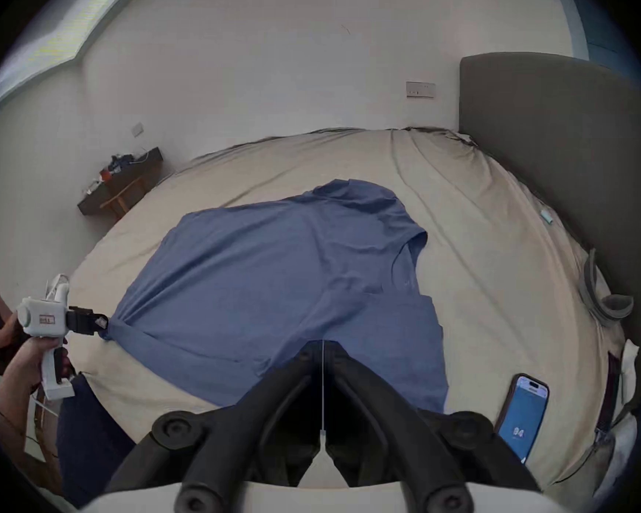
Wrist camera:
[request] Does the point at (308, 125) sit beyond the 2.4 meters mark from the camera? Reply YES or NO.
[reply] NO
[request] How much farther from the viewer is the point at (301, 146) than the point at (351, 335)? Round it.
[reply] 0.69 meters
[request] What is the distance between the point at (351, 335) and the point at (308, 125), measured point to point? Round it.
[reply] 1.29 meters
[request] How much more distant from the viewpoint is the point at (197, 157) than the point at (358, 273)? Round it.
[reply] 1.01 meters
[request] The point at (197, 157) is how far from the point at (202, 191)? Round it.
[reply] 0.93 meters
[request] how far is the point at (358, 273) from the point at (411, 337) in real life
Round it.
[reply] 0.14 meters
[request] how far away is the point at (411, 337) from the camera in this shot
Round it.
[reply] 0.25 meters
